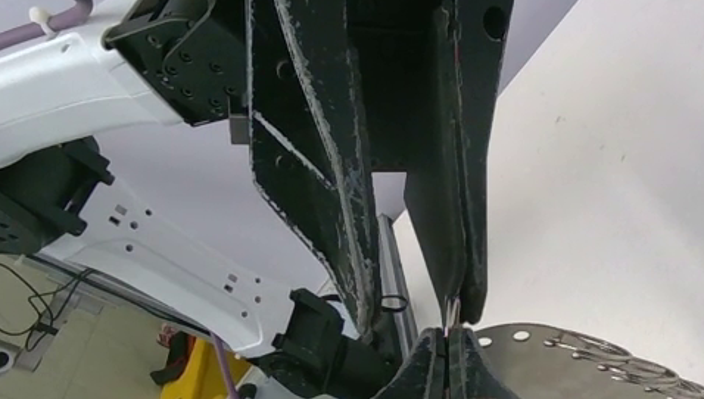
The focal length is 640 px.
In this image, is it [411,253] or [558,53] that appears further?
[411,253]

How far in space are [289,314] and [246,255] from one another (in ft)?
0.933

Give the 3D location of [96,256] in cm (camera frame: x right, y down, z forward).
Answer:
(-19.5, 4.6, 52.7)

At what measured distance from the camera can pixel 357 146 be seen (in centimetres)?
16.4

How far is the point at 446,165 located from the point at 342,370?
513mm

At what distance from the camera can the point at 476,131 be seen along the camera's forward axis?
0.169 m

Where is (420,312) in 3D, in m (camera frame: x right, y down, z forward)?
(0.075, 0.123, 0.678)

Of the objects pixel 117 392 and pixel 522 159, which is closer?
pixel 522 159

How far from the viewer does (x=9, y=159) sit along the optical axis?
0.437 metres

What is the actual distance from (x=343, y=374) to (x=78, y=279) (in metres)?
0.449

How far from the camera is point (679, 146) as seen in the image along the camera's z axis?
46.4 cm

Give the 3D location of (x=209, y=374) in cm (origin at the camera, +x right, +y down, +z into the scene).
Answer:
(-64.8, 82.0, 302.6)

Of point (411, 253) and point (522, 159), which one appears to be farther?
point (411, 253)

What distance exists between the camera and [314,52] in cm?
16.8

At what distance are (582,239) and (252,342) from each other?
1.042 ft

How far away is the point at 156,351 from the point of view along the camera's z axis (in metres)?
3.557

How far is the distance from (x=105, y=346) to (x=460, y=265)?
3530 mm

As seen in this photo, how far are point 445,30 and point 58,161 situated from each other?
392mm

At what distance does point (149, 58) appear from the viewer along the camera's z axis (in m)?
0.326

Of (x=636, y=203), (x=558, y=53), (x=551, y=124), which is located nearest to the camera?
(x=636, y=203)

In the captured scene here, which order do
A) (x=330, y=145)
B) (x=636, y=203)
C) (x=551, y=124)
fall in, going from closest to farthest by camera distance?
(x=330, y=145) → (x=636, y=203) → (x=551, y=124)

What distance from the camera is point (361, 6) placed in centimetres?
18.8

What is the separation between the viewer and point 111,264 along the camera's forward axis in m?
0.536
